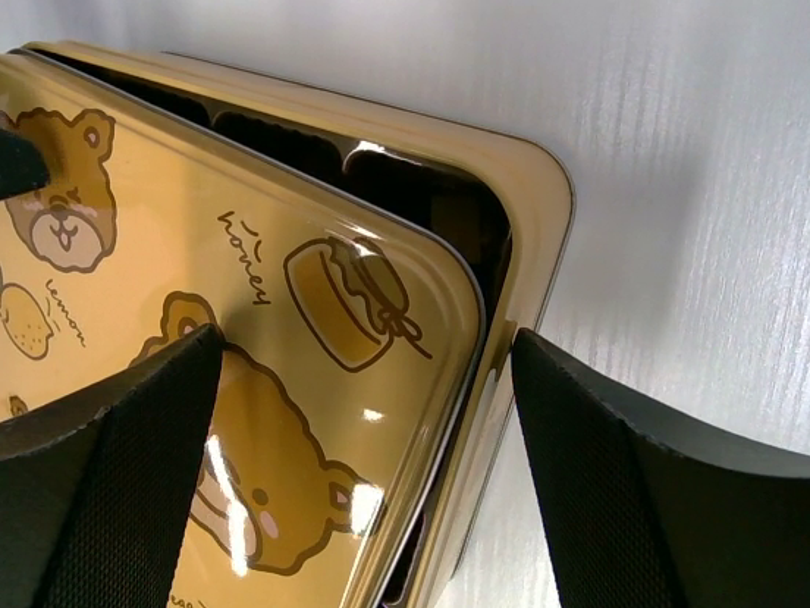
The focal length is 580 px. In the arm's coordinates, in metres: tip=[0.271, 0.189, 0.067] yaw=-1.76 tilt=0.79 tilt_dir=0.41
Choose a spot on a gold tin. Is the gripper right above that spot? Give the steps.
Gold tin: pixel (367, 247)
Where the gripper would land: (364, 344)
Offset right in the image ≈ 0.012 m
Offset up in the image ≈ 0.030 m
Image right, in the arm's axes = (cos(yaw), sin(yaw)) = (cos(-1.76), sin(-1.76)) = (-0.188, -0.982)
Image up, in the arm's axes = (-sin(yaw), cos(yaw)) = (0.982, -0.188)
Move = offset right × image right + offset up × image up = 0.012 × (-0.188, -0.982) + 0.030 × (0.982, -0.188) = (0.027, -0.017) m
New position = tip + move = (0.271, 0.189) + (0.027, -0.017) = (0.298, 0.172) m
Distance to move = √(0.027² + (-0.017)²) = 0.032 m
Lined up (within 0.02 m)? 0.032 ≥ 0.02, so no
